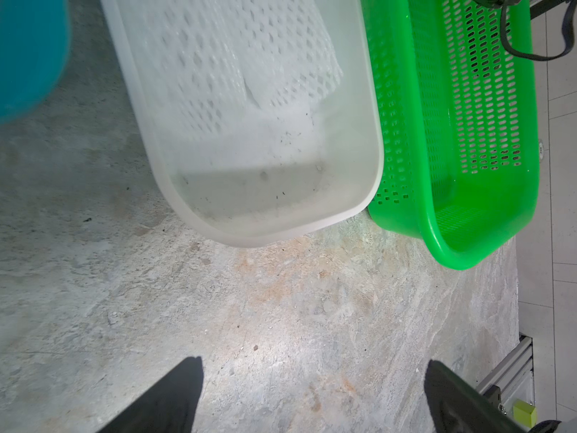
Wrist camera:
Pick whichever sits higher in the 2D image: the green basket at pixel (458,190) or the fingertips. the green basket at pixel (458,190)
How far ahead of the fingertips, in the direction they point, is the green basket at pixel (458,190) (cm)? 29.5
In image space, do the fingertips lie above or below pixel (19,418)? above
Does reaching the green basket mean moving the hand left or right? right
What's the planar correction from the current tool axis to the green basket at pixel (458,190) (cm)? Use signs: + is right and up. (21.9, -3.3)
